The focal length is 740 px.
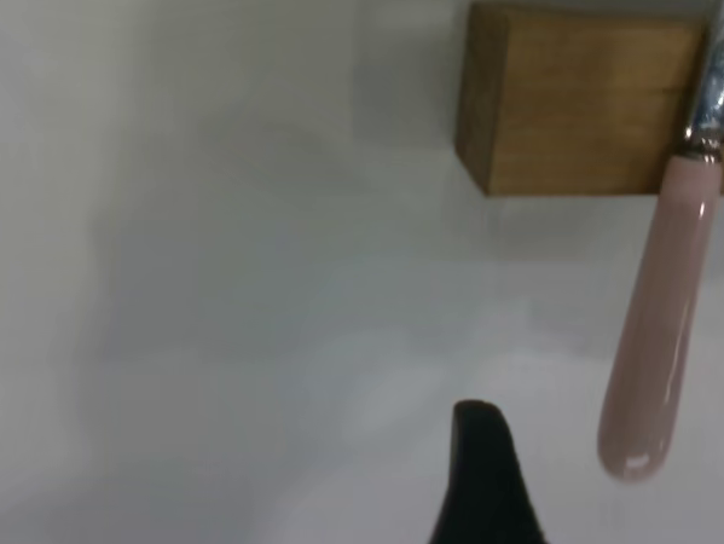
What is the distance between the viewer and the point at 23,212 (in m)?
0.169

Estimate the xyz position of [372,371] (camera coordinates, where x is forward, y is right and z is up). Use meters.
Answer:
(0.194, 0.003, -0.026)

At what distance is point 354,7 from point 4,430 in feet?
0.446

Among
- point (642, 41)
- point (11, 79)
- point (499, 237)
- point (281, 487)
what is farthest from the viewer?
point (281, 487)

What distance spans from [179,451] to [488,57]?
0.418 feet

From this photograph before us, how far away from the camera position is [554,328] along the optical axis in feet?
0.634

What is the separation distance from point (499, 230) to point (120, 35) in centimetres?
9.6

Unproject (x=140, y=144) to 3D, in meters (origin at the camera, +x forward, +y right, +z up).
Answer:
(0.165, -0.049, 0.028)

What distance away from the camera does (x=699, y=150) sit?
0.138m

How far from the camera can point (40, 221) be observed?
170mm

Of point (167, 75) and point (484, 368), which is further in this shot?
point (484, 368)

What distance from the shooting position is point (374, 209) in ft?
0.577

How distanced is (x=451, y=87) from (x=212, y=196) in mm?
60

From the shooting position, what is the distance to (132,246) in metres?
0.174

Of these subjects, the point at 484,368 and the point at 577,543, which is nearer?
the point at 484,368

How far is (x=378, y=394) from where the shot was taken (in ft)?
0.645

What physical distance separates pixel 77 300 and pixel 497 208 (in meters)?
0.103

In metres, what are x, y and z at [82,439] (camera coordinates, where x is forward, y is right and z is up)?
(0.194, -0.073, -0.044)

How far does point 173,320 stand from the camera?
0.600 ft

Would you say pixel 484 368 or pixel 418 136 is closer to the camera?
pixel 418 136

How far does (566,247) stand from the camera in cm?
18.4

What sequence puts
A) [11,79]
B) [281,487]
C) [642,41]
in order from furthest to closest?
[281,487], [11,79], [642,41]

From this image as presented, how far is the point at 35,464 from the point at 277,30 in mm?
128
